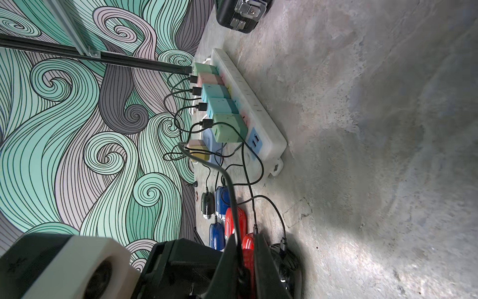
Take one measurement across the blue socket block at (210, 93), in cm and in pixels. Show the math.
True size ≈ 4.8 cm
Edges: (201, 93), (228, 93)
Size in the image = 228 - 201 = 27 px
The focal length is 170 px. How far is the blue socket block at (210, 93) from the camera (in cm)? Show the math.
Distance = focal length · true size / size in the image = 170 · 4.8 / 27 = 30.2 cm
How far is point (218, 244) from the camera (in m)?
0.417
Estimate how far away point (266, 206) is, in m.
0.264
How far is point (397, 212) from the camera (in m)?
0.124
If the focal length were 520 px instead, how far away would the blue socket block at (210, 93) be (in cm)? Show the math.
Distance = focal length · true size / size in the image = 520 · 4.8 / 27 = 92.4 cm
